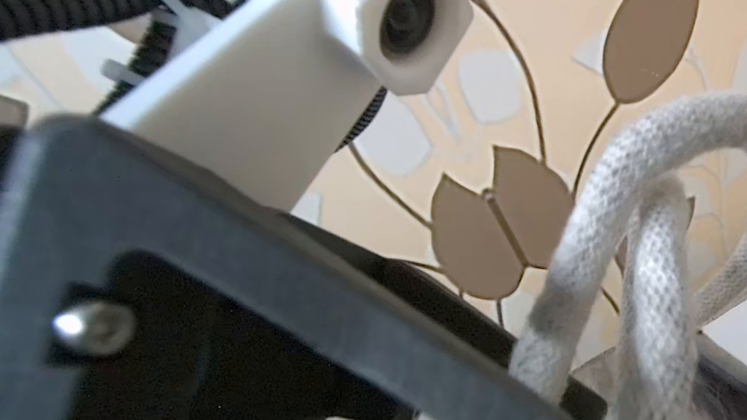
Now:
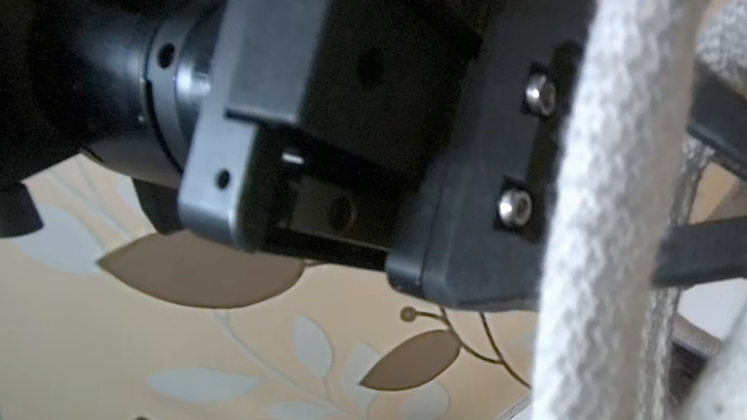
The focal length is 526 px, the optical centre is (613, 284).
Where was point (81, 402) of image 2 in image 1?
hidden
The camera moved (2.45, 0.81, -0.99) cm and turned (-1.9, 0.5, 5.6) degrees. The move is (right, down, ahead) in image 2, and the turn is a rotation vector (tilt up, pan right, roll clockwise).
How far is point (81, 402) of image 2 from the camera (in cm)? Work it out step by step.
Same point in image 1: hidden, so can't triangulate
Depth ≈ 48.8 cm
